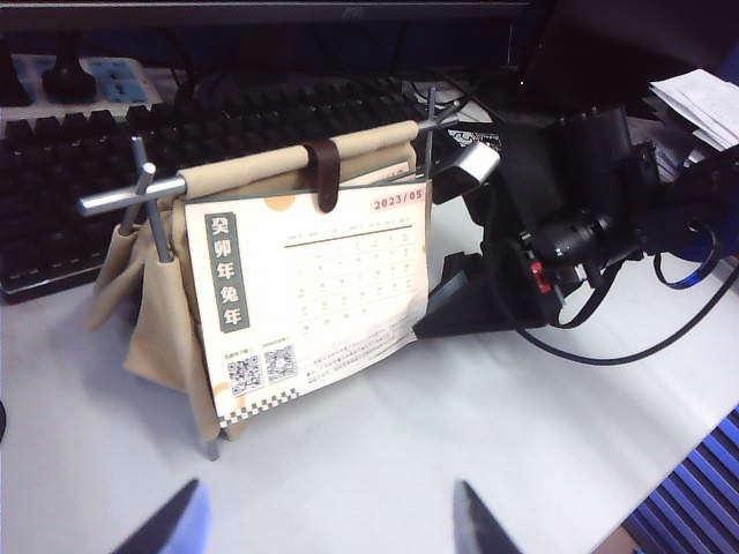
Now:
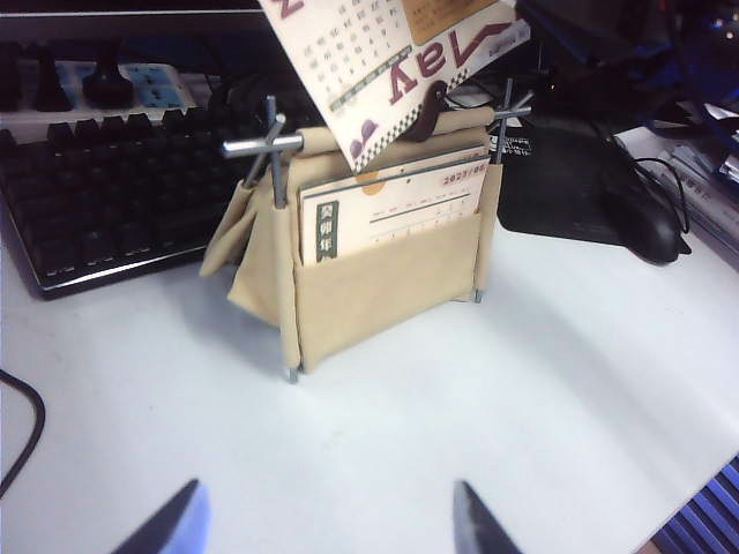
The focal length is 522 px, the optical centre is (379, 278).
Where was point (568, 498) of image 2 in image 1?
[540, 491]
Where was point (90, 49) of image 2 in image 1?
[50, 43]
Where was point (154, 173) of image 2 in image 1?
[118, 172]
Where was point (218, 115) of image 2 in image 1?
[183, 112]
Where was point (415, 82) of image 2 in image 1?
moved
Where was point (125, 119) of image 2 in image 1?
[87, 116]
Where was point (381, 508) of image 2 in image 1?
[356, 508]
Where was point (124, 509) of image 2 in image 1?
[93, 519]
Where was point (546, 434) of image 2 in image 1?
[518, 429]
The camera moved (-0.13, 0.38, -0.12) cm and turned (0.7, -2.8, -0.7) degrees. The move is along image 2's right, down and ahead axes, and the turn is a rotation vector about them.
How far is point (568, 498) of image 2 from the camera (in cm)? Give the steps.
In image 1: (540, 491)
Lens distortion: small
Corrected for the turn = (540, 491) rotated by (-0.7, 2.8, 0.7) degrees = (567, 504)
Disparity in y = 504 - 498 = 6 px, too small to triangulate
Depth by eye ~ 34.6 cm
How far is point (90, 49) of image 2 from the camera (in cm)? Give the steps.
In image 1: (50, 43)
Lens distortion: small
Corrected for the turn = (50, 43) rotated by (-0.7, 2.8, 0.7) degrees = (89, 53)
Disparity in y = 53 - 49 = 4 px, too small to triangulate
Depth by eye ~ 45.1 cm
